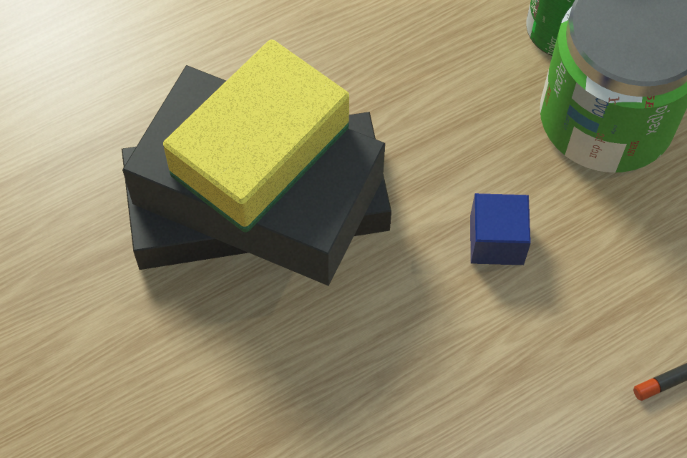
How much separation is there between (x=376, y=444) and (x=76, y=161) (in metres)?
0.266

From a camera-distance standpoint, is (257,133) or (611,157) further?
(611,157)

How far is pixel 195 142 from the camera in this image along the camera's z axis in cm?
70.1

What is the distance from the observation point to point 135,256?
768 millimetres

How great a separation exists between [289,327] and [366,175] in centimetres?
10.6

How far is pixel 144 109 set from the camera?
83.8 cm

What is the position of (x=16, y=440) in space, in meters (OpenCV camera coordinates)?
(-0.188, 0.122, 0.737)

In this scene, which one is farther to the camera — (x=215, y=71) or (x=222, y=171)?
(x=215, y=71)

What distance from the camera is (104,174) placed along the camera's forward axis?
2.677ft

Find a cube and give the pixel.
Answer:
[499,229]

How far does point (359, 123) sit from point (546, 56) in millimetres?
146

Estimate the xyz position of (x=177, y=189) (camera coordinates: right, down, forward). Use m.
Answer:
(-0.094, -0.023, 0.730)

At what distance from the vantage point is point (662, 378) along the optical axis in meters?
0.747

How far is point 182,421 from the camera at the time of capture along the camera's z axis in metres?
0.743

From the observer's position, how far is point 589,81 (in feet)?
2.453

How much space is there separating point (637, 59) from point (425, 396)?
0.755ft

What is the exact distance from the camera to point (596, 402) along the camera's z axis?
75.0 cm

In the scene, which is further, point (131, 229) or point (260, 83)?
point (131, 229)
